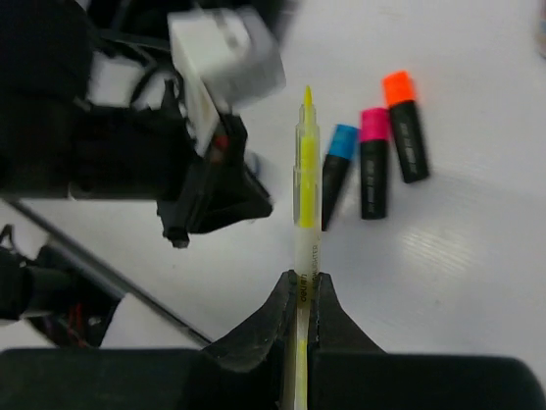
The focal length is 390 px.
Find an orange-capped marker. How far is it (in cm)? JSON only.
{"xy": [399, 90], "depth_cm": 35.1}
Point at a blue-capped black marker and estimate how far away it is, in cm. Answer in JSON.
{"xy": [340, 152], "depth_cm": 36.8}
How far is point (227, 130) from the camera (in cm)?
21.4
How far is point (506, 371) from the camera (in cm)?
3.3
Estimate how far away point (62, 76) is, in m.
0.155
